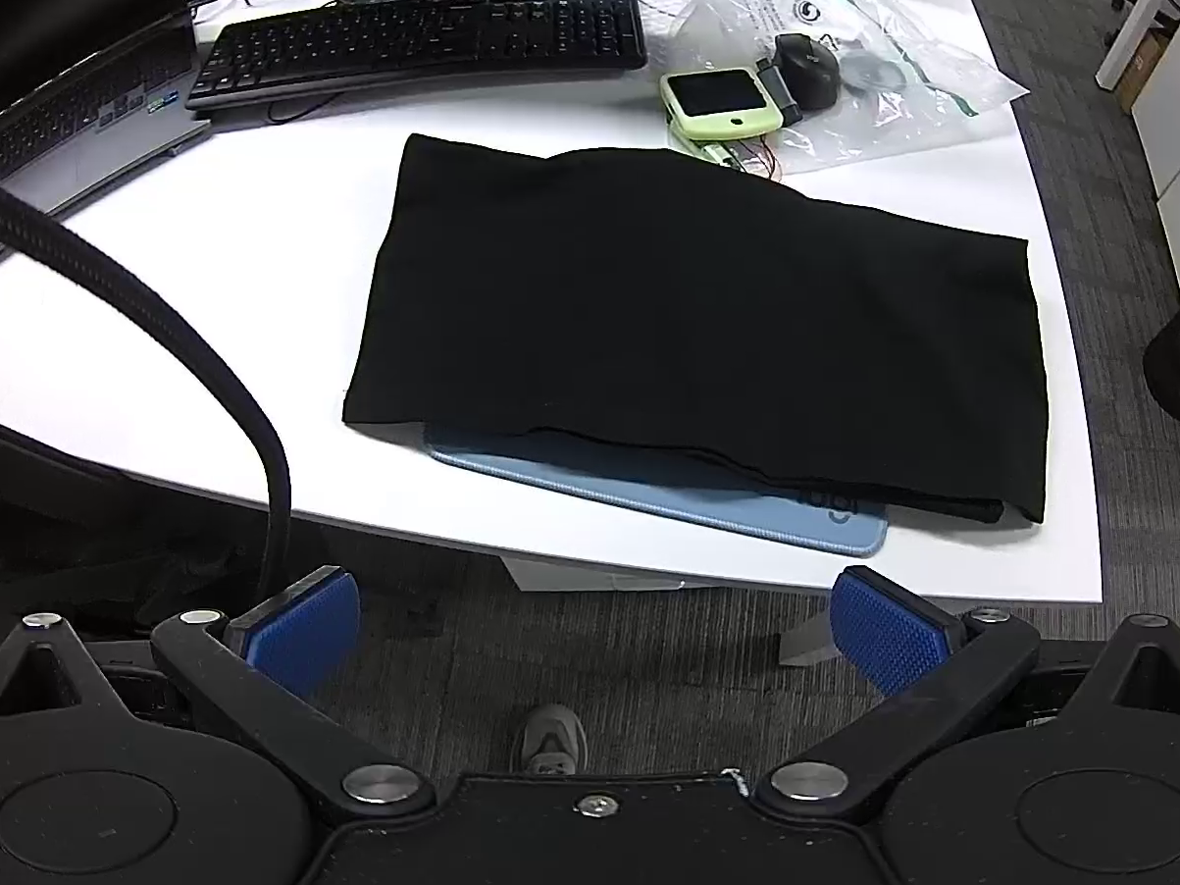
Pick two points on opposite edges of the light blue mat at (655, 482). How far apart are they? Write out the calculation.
Physical size ≈ 29.4 cm
Edges: (424, 432), (887, 533)
Size in pixels = √((887 - 424)² + (533 - 432)²) = 474 px
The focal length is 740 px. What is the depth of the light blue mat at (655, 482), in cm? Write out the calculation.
Depth = focal length × physical size / size in pixels = 740 × 29.4 / 474 = 45.9 cm
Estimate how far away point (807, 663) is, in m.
1.073
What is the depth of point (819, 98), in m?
0.581
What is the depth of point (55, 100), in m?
0.602
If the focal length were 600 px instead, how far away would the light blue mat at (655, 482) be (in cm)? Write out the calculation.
Depth = focal length × physical size / size in pixels = 600 × 29.4 / 474 = 37.2 cm
